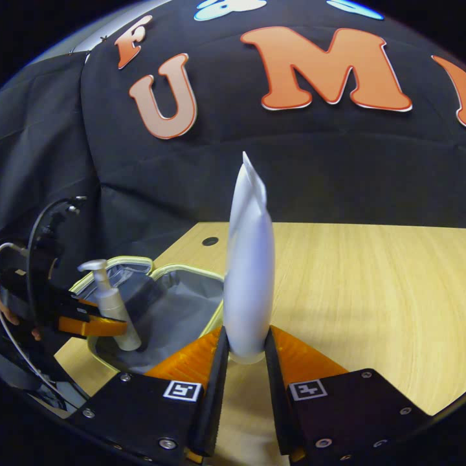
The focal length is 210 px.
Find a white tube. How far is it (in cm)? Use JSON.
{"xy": [248, 272], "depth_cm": 10.2}
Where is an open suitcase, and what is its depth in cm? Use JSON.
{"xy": [177, 310], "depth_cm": 38.8}
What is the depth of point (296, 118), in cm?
38.5
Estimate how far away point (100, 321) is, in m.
0.208
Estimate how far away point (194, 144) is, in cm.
51.7
